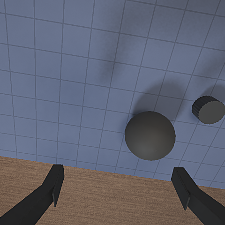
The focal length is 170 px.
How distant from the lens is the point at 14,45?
0.137 meters

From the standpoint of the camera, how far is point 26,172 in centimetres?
113.4

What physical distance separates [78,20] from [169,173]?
181 millimetres

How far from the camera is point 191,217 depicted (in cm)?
133.2

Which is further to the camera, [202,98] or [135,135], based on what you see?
[202,98]

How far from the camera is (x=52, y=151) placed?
0.601 feet

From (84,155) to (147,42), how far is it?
12.8cm

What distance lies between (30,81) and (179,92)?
136 millimetres

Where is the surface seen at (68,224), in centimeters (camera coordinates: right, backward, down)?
(-36.8, -137.5, 93.0)

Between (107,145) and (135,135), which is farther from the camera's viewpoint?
(107,145)

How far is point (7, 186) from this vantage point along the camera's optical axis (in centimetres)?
119.2

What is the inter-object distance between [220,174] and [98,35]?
197mm

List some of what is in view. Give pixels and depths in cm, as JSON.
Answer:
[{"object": "ball", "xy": [150, 136], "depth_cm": 12.9}, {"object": "cap", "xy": [208, 110], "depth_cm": 14.9}]

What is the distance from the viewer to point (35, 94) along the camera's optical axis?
0.155 m

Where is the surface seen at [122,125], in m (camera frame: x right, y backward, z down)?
(0.009, -0.170, 0.013)

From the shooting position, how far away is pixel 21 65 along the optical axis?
14.4 centimetres

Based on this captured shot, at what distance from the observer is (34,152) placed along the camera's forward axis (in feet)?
0.602
